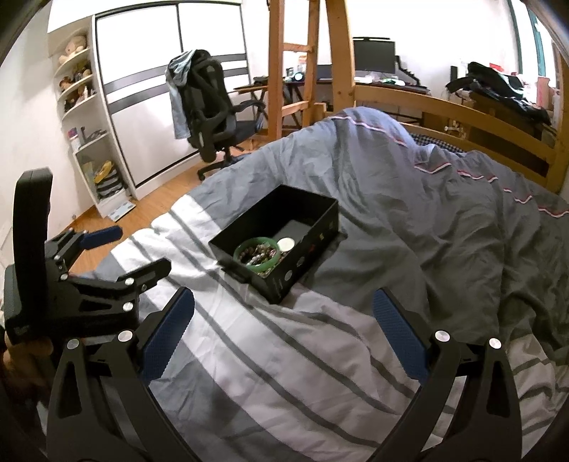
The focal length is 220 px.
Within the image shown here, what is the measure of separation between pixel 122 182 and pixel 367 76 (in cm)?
251.1

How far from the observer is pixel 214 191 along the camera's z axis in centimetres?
40.8

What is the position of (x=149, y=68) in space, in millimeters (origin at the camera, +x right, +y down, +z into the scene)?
(-1242, -1479, 1310)

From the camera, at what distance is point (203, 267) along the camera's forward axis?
311 millimetres

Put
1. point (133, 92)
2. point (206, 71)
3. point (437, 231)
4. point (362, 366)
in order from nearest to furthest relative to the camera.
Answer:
point (362, 366)
point (437, 231)
point (206, 71)
point (133, 92)

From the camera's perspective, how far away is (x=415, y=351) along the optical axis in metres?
0.065

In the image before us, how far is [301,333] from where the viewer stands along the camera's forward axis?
0.236 metres

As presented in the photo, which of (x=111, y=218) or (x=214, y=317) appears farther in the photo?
(x=111, y=218)

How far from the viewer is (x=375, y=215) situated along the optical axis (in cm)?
35.2

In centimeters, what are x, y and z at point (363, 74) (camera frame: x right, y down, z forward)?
(70.9, -139.1, 151.1)

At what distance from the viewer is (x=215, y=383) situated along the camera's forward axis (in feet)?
0.651

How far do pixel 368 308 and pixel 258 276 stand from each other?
5.77 inches

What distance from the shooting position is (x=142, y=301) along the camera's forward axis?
251 millimetres

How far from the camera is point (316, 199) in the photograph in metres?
0.360

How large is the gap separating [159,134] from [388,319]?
7.439 feet

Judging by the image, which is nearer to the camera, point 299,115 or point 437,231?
point 437,231

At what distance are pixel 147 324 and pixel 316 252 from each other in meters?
0.267
